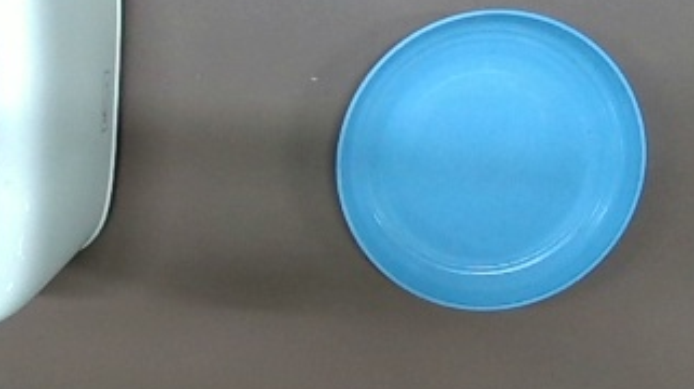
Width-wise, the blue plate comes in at 199 mm.
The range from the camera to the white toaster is 416 mm.
